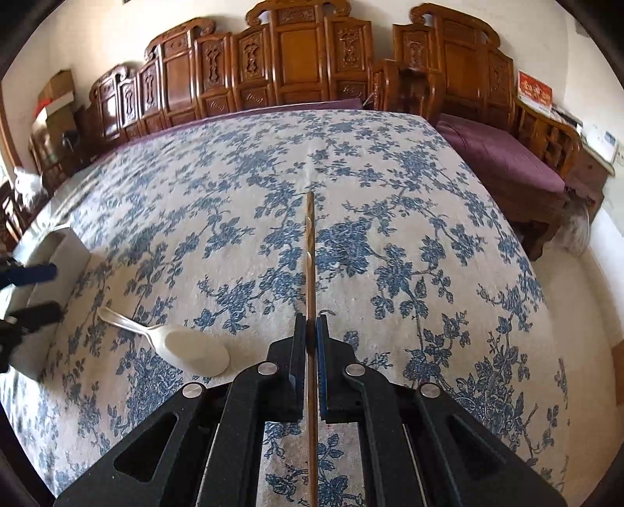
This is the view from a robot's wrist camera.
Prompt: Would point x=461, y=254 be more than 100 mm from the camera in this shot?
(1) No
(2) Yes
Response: (2) Yes

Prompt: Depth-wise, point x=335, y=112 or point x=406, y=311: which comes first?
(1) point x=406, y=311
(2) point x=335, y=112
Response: (1) point x=406, y=311

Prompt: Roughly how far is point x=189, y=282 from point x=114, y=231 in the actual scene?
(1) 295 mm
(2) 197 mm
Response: (2) 197 mm

